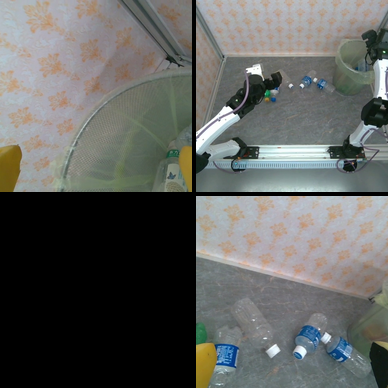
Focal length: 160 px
Could you work out how far sideways the hand has to go to line up with the bin at x=131, y=144? (Unit: millimetres)
Answer:
Right: 49 mm
How far is the bin at x=131, y=144 from me, looking through this camera? (Unit: millimetres)
Answer:
~254 mm
